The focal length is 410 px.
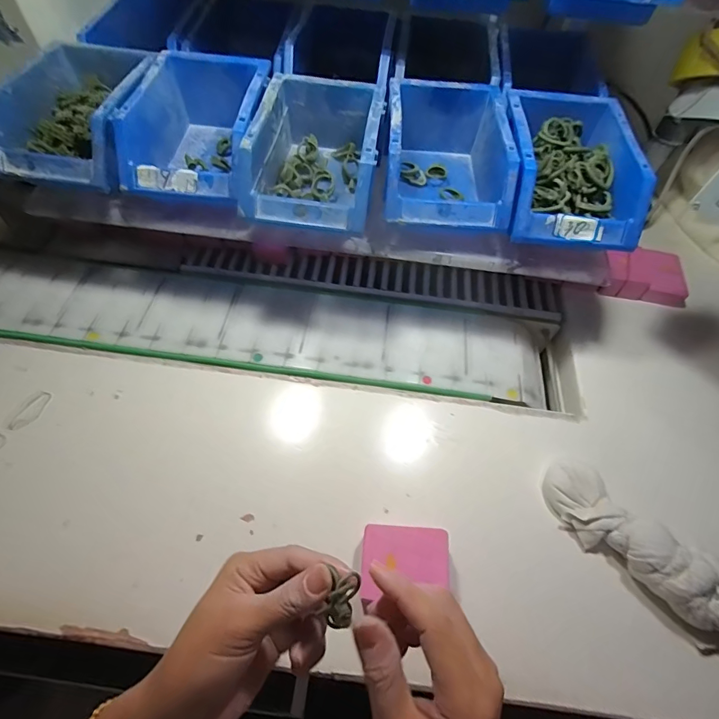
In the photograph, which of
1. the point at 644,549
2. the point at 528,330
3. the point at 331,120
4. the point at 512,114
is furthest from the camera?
the point at 528,330

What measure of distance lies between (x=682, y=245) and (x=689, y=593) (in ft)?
1.709

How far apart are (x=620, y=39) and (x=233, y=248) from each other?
2.478 feet

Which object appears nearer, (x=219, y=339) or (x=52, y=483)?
(x=52, y=483)

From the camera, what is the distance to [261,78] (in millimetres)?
437

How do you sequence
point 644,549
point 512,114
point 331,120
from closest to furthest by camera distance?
1. point 644,549
2. point 512,114
3. point 331,120

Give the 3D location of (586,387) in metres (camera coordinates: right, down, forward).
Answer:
(0.266, 0.033, 0.478)

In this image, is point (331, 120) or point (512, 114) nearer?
point (512, 114)

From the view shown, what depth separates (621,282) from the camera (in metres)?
0.534

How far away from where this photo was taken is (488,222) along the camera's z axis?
1.320ft

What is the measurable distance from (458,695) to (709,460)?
0.403 metres

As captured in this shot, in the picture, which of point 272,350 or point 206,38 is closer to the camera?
point 272,350

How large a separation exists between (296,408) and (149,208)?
22.82 inches

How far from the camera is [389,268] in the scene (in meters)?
0.559

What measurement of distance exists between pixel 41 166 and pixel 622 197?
573 millimetres

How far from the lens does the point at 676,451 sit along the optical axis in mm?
446

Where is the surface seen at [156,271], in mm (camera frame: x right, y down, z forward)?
(-260, -113, 527)

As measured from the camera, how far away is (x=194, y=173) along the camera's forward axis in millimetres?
401

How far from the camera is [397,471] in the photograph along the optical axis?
914 millimetres

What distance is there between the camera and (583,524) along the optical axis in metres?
0.376

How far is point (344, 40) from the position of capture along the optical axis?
21.67 inches

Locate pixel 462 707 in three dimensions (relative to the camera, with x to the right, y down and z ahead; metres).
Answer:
(0.052, 0.174, 0.205)

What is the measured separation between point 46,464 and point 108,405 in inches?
2.92
